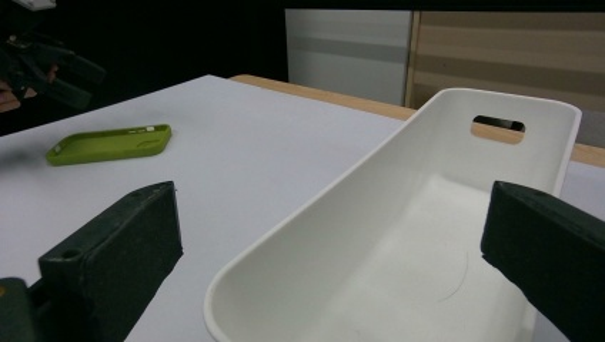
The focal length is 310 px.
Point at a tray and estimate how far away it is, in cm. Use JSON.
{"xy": [368, 271], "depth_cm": 22.7}
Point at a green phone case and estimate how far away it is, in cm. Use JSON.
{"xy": [134, 141], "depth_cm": 43.6}
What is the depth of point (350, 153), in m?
0.38
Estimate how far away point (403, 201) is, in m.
0.27
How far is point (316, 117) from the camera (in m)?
0.48
